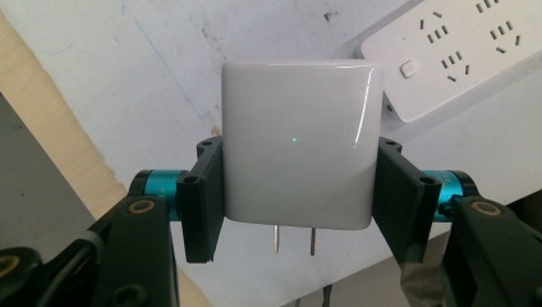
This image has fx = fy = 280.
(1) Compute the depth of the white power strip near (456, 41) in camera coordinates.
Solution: Approx. 23.3cm.
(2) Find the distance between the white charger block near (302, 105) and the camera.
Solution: Approx. 8.8cm.
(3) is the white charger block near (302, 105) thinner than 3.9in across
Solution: Yes.
